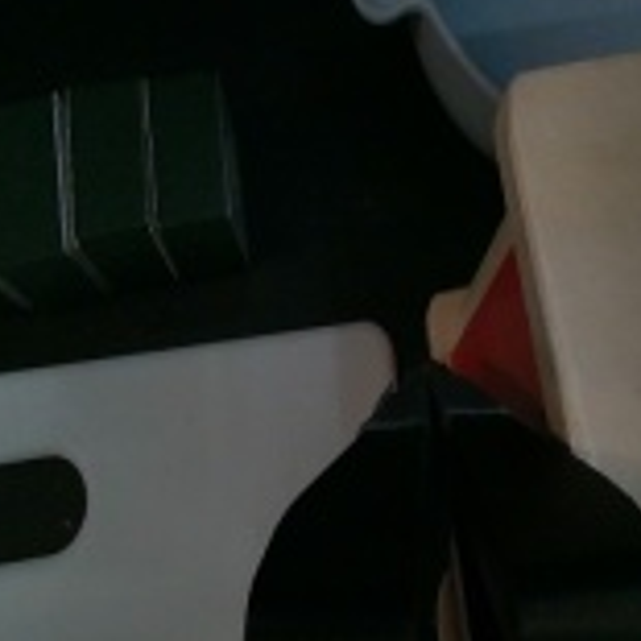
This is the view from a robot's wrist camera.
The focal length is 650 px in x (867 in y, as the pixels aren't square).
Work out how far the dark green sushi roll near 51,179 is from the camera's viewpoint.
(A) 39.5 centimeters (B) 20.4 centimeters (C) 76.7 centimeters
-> (B)
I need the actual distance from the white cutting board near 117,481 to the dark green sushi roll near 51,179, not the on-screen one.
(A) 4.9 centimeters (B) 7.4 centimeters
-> (B)
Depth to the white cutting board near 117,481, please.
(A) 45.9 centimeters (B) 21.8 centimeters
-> (B)
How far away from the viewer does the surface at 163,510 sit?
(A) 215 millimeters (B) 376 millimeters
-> (A)
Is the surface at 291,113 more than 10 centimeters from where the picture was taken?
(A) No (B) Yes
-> (B)
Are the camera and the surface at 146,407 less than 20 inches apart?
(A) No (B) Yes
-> (B)
